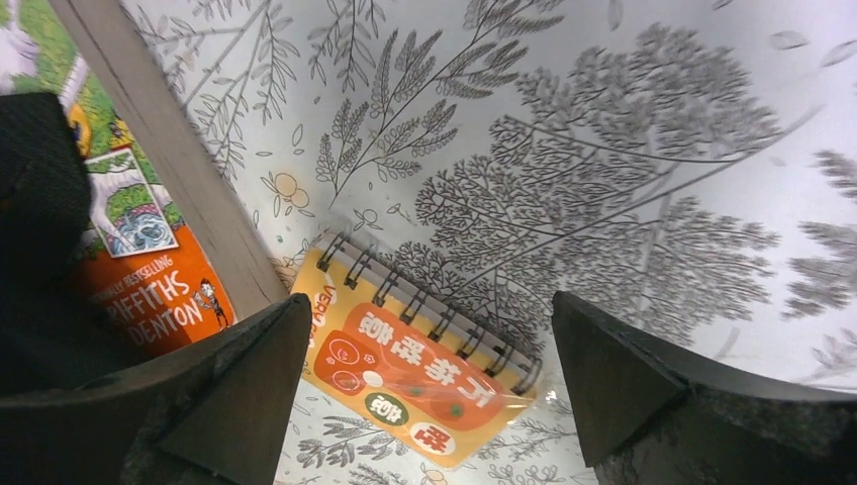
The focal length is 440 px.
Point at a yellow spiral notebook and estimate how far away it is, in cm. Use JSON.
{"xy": [402, 359], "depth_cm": 17.9}
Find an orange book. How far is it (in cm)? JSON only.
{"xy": [140, 273], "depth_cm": 17.5}
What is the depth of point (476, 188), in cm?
15.0
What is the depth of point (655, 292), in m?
0.15
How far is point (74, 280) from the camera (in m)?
0.19
